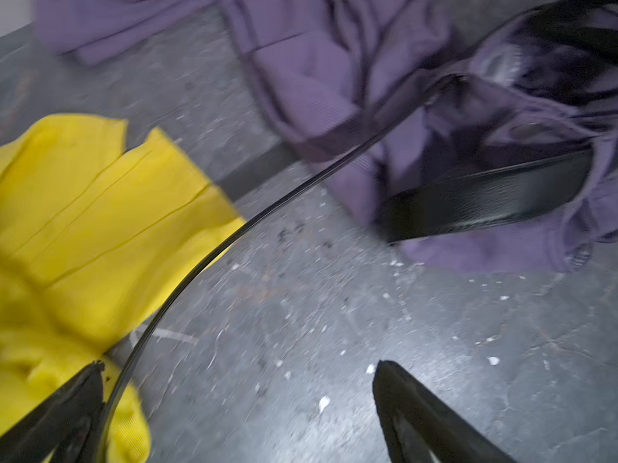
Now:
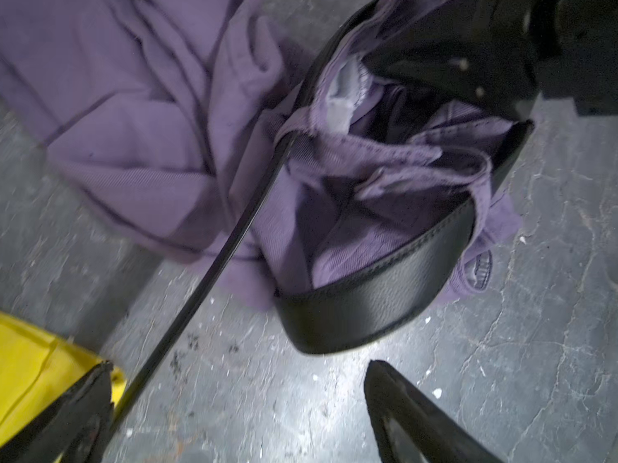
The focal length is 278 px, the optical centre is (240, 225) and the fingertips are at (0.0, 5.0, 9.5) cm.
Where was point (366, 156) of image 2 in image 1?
[507, 101]
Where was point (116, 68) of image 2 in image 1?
[310, 18]
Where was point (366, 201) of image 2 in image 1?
[489, 151]
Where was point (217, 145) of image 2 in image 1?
[373, 85]
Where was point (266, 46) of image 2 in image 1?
[439, 22]
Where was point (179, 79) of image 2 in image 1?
[356, 36]
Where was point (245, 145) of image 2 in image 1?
[395, 90]
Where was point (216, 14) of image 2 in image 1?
out of view
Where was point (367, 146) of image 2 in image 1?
[511, 92]
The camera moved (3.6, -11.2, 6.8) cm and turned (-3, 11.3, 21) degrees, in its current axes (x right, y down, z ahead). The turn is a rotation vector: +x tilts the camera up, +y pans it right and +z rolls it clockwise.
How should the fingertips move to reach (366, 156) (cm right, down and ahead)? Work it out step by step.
Match in image 1: (507, 101)
Lens distortion: small
Corrected for the turn = (507, 101) rotated by (3, -11.3, -21) degrees = (370, 31)
Shift in y = 31 - 156 = -125 px
Pixels from centre = 31 - 225 = -194 px
Depth = (focal length * move down - pixels from centre * move ahead) / shift = (278 * (-11.2) - (-194) * 6.8) / (-125) = (-3113.6 - (-1319.2)) / (-125) = -1794.4 / (-125) = 14.4 cm
Right of the camera ~ 6.4 cm
Down from the camera ~ -3.4 cm
From the fingertips = (right, down, depth) - fingertips = (6.4, -3.4, 14.4) - (0.0, 5.0, 9.5) = (6.4, -8.4, 4.9) cm
If I closed now, would that point be between the fingertips? no
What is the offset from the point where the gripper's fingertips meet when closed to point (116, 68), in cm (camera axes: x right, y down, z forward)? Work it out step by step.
Match in image 1: (310, 18)
Lens distortion: small, but non-square pixels can throw off triangulation
Depth ~ 23.6 cm
Right of the camera ~ -10.6 cm
Down from the camera ~ -12.5 cm
From the fingertips = (right, down, depth) - fingertips = (-10.6, -12.5, 23.6) - (0.0, 5.0, 9.5) = (-10.6, -17.5, 14.1) cm
If I closed now, would that point be between the fingertips? no
